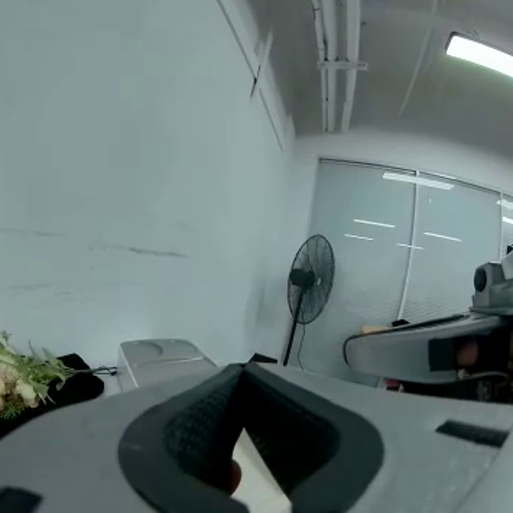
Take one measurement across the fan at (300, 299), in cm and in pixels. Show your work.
Actual size ≈ 34.7 cm
Edge pixels: (287, 298), (325, 302)
Size in the image = √((325 − 287)² + (302 − 298)²) = 38 px
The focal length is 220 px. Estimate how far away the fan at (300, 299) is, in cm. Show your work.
Depth = focal length × actual size / size in the image = 220 × 34.7 / 38 = 200.9 cm
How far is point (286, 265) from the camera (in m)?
2.26
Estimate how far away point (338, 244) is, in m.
2.13
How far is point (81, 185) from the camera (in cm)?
41.9
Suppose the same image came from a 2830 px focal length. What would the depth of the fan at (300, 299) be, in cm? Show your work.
Depth = focal length × actual size / size in the image = 2830 × 34.7 / 38 = 2584.2 cm
